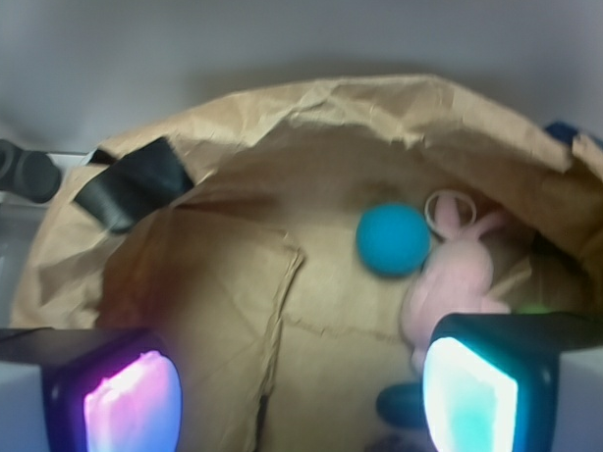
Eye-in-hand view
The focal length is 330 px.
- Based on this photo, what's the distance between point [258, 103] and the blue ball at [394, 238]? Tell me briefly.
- ~0.097 m
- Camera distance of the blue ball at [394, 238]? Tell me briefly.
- The blue ball at [394, 238] sits about 0.172 m away.
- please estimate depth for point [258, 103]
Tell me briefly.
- 0.123 m from the camera.
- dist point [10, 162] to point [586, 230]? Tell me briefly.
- The distance is about 0.338 m.
